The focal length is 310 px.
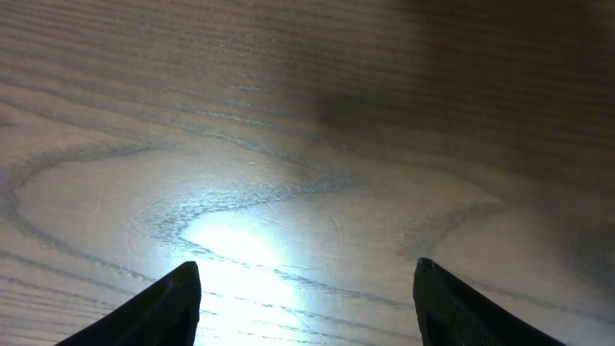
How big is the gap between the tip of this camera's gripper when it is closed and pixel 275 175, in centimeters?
8.4

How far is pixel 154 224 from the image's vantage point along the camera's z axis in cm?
17.4

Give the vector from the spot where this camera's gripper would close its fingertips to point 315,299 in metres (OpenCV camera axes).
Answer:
(0.007, 0.039, 0.084)

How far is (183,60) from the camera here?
164 mm

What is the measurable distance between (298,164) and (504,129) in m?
0.113

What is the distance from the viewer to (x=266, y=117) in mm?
167

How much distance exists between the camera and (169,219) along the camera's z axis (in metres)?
0.174

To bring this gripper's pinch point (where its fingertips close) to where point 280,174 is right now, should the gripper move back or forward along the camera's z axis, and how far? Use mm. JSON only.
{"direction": "forward", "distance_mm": 76}

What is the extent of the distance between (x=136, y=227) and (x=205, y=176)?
0.161ft

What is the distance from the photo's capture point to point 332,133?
6.62 inches

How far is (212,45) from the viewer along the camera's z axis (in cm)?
16.3

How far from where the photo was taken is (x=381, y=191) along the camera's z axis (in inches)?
6.75

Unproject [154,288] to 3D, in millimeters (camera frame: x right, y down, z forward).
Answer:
(-36, 28, 74)

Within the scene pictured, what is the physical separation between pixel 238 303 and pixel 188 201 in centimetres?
6.5

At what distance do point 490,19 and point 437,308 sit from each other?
154 mm

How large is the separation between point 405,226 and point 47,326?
21.6 centimetres

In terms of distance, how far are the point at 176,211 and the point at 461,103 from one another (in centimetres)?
16.6

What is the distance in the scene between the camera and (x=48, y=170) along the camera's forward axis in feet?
0.561

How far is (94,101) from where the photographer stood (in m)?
0.167

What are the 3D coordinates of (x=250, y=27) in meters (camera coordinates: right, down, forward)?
(-0.028, -0.075, 0.162)

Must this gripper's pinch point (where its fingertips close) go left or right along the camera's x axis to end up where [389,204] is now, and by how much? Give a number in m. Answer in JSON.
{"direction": "right", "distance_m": 0.047}

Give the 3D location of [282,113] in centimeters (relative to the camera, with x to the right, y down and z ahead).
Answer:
(-1.2, -3.1, 16.7)
